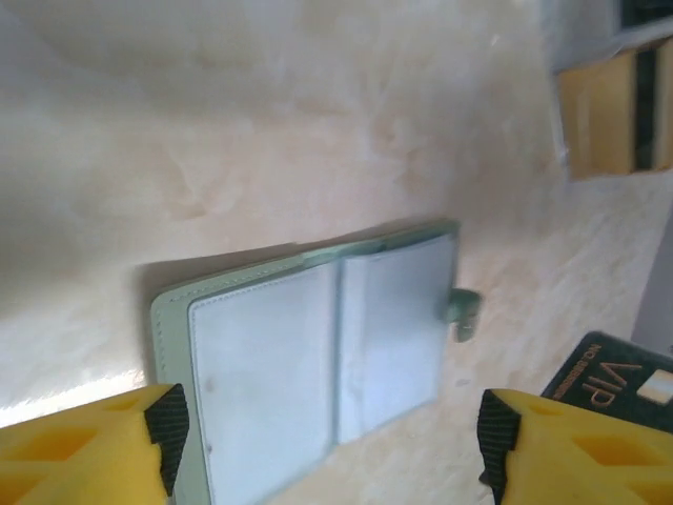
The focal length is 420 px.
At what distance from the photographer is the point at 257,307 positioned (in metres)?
0.143

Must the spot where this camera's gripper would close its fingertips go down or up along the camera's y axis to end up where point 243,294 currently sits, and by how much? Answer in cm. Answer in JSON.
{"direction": "up", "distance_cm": 2.2}

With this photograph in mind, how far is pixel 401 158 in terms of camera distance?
7.11 inches

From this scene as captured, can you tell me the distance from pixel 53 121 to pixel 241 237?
0.062m

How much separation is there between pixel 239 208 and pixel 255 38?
53 mm

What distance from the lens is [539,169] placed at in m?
0.265

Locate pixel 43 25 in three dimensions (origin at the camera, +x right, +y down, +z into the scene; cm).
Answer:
(-6.5, -5.3, 9.4)

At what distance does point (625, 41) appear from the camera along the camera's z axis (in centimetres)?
21.6

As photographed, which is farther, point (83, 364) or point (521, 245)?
point (521, 245)

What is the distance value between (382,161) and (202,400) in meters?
0.115

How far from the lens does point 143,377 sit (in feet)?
0.431

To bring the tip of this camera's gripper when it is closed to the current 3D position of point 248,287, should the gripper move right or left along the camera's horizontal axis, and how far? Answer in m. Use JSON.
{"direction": "left", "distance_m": 0.028}

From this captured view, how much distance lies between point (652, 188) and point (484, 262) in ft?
1.076

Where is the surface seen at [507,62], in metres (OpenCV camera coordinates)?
(0.092, -0.099, 0.211)

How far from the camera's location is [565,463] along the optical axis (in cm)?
6.2

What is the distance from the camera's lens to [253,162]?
137mm

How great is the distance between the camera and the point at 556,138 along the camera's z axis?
0.877 feet

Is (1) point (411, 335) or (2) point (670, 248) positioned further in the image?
(2) point (670, 248)

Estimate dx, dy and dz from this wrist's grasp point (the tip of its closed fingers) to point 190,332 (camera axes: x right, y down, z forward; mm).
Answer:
(-44, -10, 36)

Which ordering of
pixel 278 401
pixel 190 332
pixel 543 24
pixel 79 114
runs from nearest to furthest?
pixel 79 114 → pixel 190 332 → pixel 278 401 → pixel 543 24

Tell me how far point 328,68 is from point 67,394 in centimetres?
13.3

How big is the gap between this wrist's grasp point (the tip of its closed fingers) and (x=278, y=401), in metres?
0.073

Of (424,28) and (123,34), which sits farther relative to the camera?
(424,28)

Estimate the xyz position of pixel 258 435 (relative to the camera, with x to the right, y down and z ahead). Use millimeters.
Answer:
(-27, 68, 158)

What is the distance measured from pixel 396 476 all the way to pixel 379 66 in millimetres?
231

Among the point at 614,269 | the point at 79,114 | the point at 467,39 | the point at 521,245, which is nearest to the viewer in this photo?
the point at 79,114

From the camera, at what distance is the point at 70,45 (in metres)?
0.098
